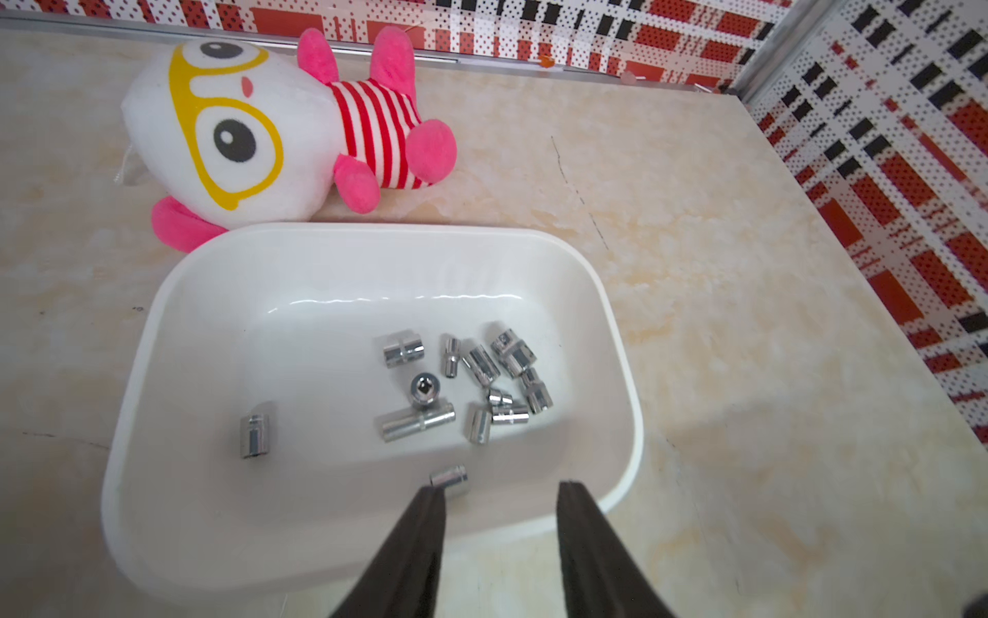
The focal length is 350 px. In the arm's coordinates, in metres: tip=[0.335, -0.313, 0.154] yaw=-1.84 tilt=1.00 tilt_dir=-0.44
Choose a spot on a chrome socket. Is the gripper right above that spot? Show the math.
Chrome socket: at (478, 361)
Going straight down, the gripper lands at: (441, 508)
Error right in the image ≈ 0.018 m
Error up in the image ≈ 0.085 m
Image right, in the arm's axes = (cos(yaw), sin(yaw)) = (cos(-1.84), sin(-1.84)) = (-0.266, -0.964)
Image up, in the arm's axes = (-sin(yaw), cos(yaw)) = (0.964, -0.266)
Move = error right × image right + error up × image up = 0.018 × (-0.266, -0.964) + 0.085 × (0.964, -0.266) = (0.077, -0.040) m
Target = tip + move = (0.335, -0.313) + (0.077, -0.040) = (0.412, -0.353) m
Length of the move = √(0.077² + (-0.040)²) = 0.087 m
Lined up (within 0.02 m)? 0.087 ≥ 0.02, so no
